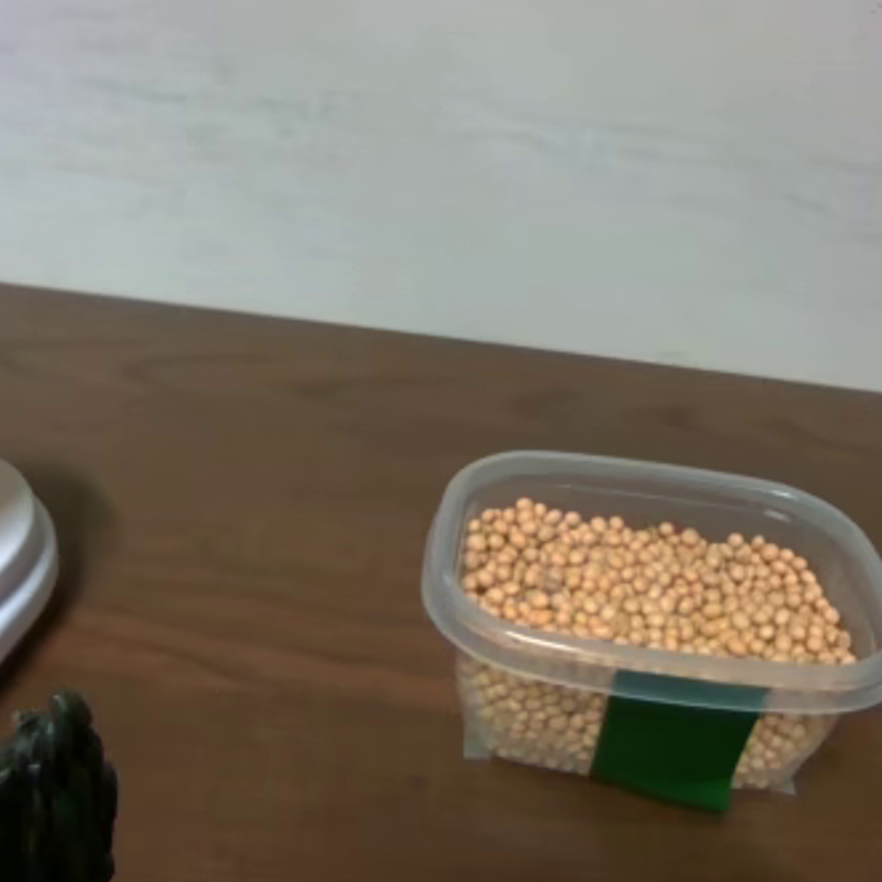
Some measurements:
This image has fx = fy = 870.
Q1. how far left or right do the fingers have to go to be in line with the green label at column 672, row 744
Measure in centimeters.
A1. 4.9 to the right

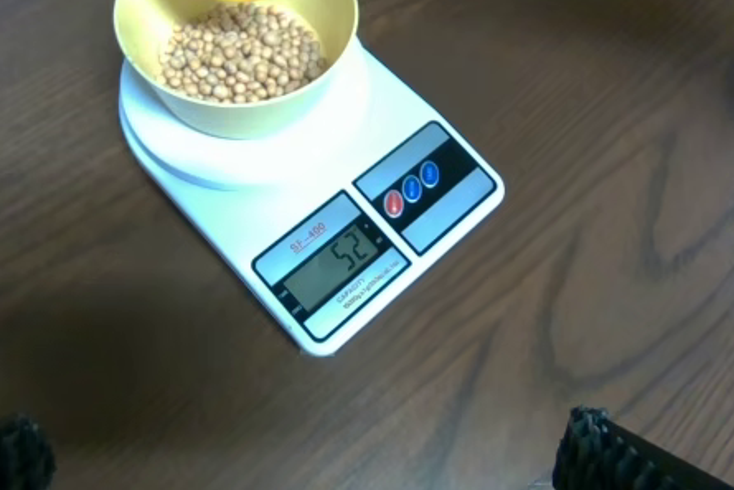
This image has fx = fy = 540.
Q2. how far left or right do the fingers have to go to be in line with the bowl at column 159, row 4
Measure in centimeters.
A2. 7.8 to the left

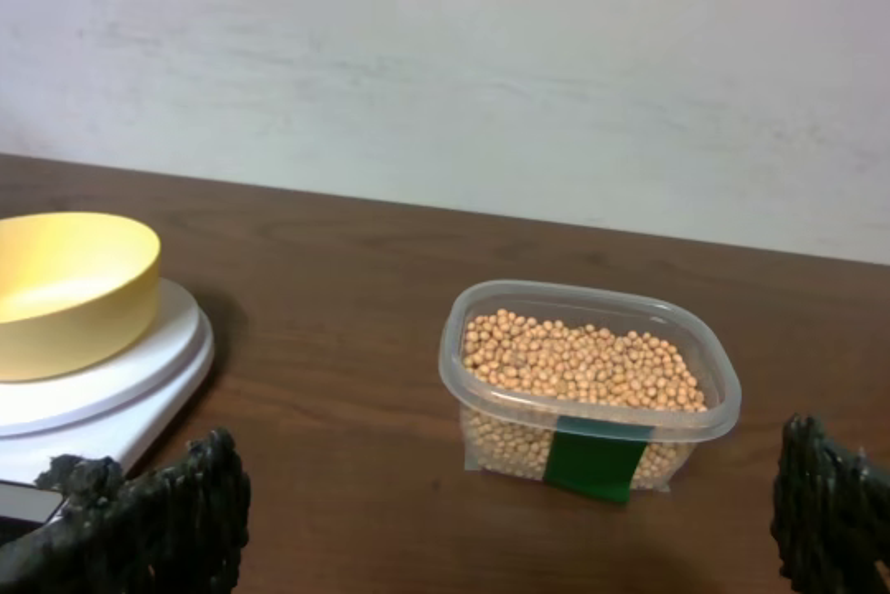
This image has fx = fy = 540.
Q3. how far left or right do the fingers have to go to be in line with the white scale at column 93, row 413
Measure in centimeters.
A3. 20.6 to the left

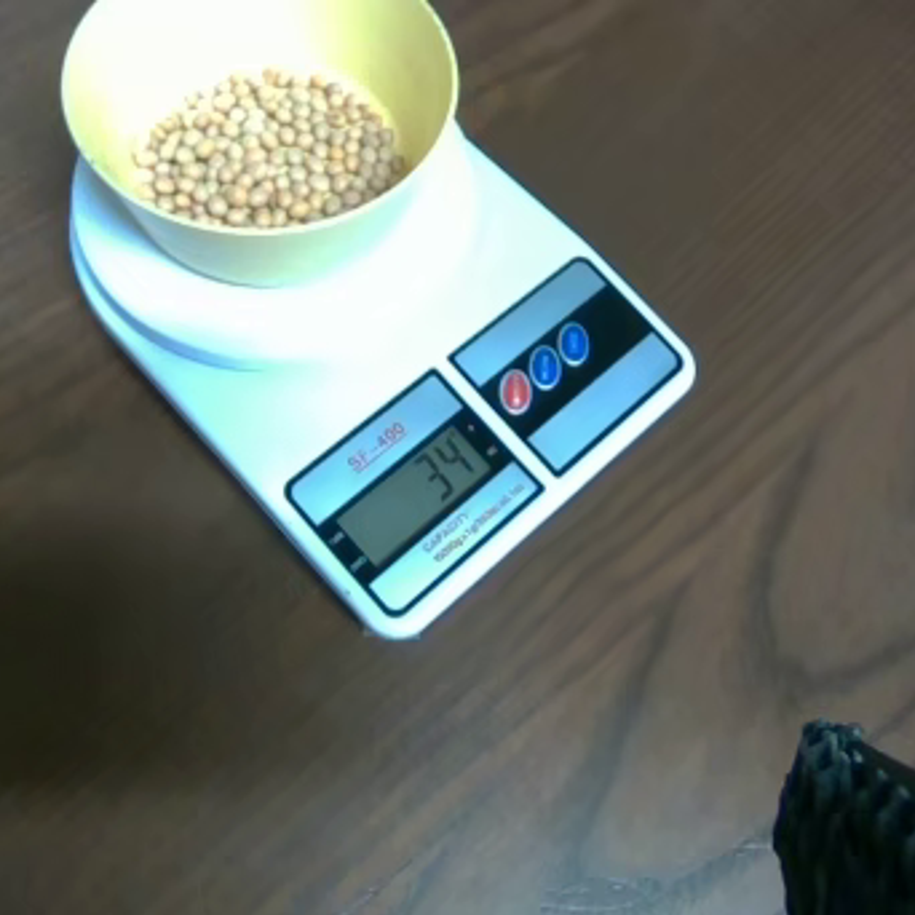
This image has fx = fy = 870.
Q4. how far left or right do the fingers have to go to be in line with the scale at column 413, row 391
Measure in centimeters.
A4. 1.2 to the right

